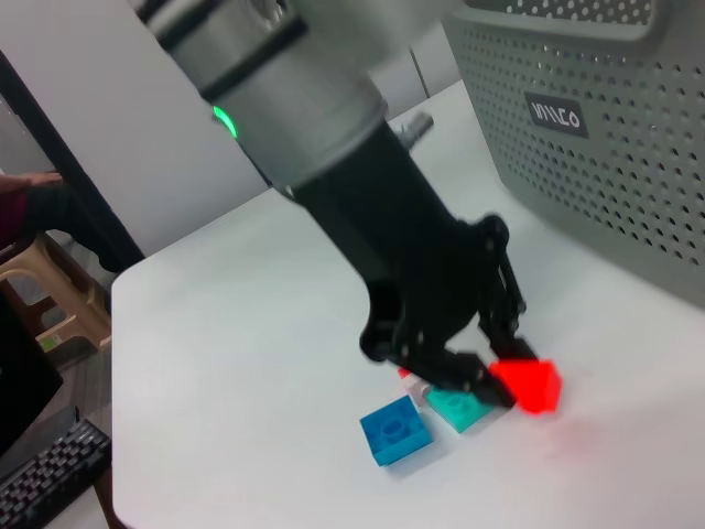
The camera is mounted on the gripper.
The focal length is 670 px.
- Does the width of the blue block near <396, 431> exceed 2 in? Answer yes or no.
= No.
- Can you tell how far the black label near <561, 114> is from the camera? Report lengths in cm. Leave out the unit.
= 36.5
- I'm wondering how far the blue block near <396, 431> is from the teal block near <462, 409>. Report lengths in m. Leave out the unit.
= 0.038
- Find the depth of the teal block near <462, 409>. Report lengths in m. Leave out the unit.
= 0.354
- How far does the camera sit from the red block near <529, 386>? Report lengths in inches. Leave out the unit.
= 12.3
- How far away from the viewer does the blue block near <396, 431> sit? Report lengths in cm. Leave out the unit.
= 36.1
